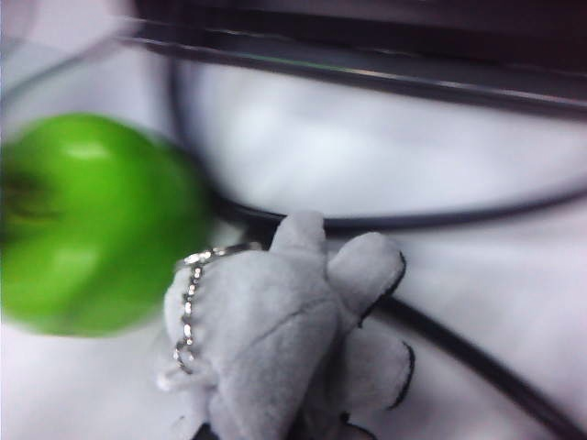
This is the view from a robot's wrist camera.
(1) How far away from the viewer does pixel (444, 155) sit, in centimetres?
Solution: 17cm
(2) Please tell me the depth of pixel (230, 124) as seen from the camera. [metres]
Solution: 0.20m
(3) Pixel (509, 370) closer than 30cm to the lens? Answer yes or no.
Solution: yes
